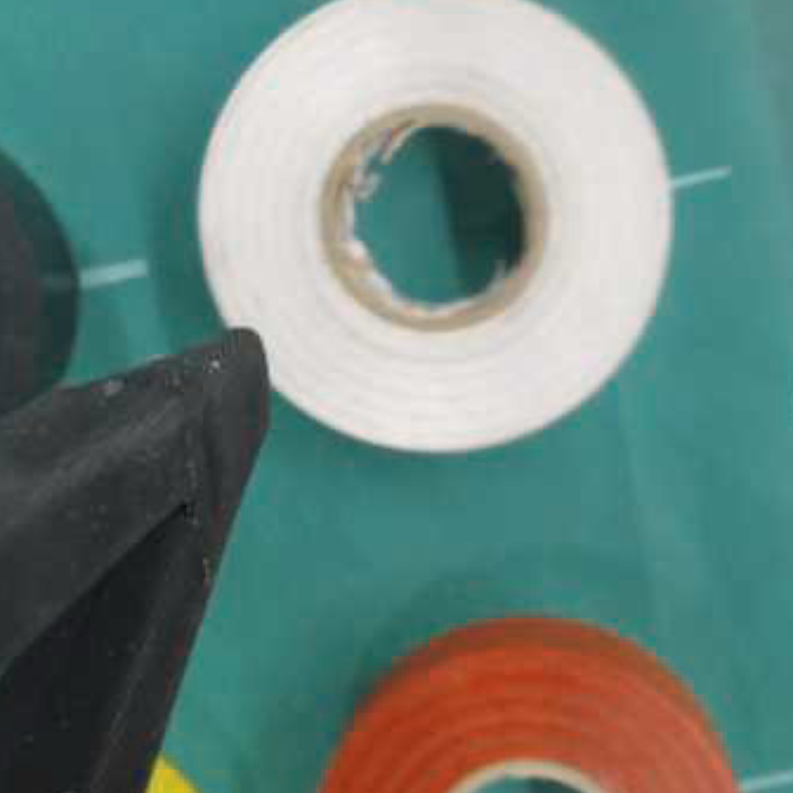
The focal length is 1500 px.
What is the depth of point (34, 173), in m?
0.27
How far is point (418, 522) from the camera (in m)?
0.27
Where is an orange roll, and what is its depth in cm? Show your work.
Location: (532, 744)
Opposite edges: (352, 719), (709, 719)
Span in the image = 709 - 352 = 357 px
Real span: about 6.1 cm
Distance from the camera = focal length * real span / span in the image = 1500 * 6.1 / 357 = 25.6 cm
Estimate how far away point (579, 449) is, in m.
0.27
